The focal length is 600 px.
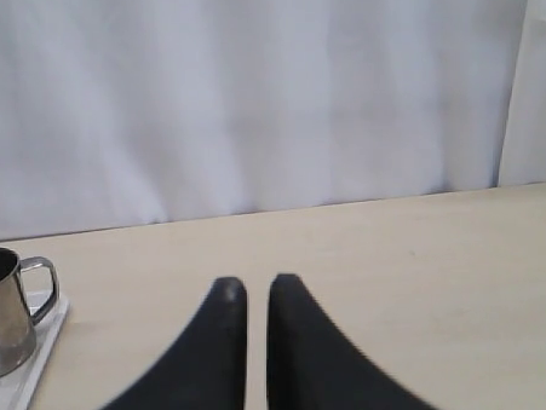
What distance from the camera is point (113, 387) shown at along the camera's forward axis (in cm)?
45.0

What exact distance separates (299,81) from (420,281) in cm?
25.0

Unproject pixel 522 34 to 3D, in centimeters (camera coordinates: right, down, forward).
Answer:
(26.9, -18.5, 66.2)

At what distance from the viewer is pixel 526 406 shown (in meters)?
0.414

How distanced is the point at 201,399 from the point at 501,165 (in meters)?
0.720

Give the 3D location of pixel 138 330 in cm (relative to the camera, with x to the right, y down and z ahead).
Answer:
(-11.6, 10.9, 51.4)

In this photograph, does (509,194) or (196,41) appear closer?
(196,41)

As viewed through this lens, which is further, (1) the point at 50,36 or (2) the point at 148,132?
(2) the point at 148,132

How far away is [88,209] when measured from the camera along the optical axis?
2.285ft

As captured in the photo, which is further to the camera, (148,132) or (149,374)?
(148,132)

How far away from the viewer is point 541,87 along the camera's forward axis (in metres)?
0.696

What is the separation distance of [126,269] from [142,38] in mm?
243

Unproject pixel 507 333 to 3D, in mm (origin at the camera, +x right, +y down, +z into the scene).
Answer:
(182, 100, 486)

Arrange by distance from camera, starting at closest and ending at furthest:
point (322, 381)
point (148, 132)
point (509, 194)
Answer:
point (322, 381) < point (148, 132) < point (509, 194)

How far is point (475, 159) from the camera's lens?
724 mm

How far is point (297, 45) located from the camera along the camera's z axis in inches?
25.09

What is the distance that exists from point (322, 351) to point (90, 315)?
0.492m

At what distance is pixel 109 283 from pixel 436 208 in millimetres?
375

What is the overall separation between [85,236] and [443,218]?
0.411 metres

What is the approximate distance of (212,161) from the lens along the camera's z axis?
68.6cm

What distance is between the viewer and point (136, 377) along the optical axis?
45.8 cm

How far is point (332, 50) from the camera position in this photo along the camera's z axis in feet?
2.114

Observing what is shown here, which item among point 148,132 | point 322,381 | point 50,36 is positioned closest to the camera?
point 322,381
